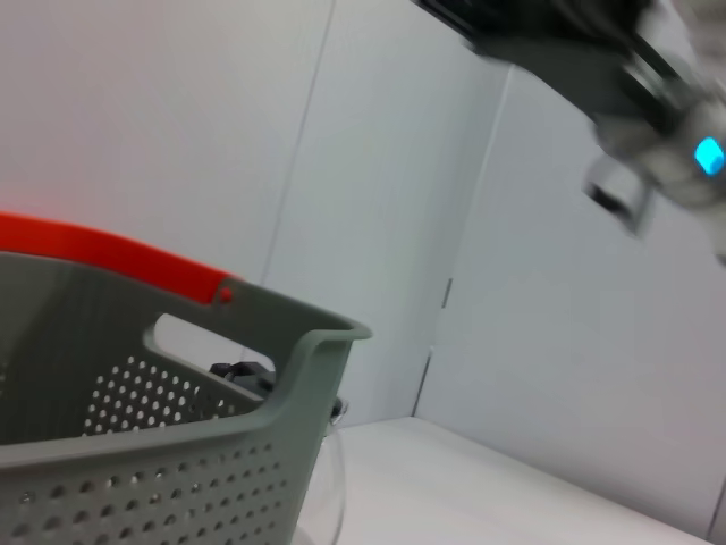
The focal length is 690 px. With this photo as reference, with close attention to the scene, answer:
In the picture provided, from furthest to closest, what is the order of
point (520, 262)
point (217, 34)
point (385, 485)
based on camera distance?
1. point (520, 262)
2. point (385, 485)
3. point (217, 34)

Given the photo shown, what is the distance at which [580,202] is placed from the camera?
0.92 meters

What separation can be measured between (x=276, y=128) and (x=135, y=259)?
21.5cm

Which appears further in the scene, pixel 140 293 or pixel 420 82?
pixel 420 82

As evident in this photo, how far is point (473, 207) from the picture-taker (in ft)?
3.24

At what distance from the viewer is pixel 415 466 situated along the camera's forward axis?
2.584 ft

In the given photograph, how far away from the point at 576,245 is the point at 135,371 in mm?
642

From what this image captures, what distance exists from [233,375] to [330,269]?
0.26m

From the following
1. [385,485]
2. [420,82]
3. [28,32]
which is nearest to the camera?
[28,32]

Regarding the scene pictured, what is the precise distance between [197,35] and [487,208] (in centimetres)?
54.8

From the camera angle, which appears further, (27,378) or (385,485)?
(385,485)

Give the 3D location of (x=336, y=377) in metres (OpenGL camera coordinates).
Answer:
(-0.009, -0.049, -0.336)

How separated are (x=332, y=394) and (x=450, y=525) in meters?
0.37

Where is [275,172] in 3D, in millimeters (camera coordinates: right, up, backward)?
(-75, 97, -640)

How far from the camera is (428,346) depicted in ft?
3.24

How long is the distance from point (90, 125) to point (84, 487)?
32.3 centimetres

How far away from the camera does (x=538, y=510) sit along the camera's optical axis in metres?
0.75

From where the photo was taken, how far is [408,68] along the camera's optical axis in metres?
0.78

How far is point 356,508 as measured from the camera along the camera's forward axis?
629mm

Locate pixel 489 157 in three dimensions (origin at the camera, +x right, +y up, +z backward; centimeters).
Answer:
(19.0, 17.0, -98.3)

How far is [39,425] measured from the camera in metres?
0.47

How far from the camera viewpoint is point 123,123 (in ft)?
1.64

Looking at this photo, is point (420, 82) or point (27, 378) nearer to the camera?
point (27, 378)
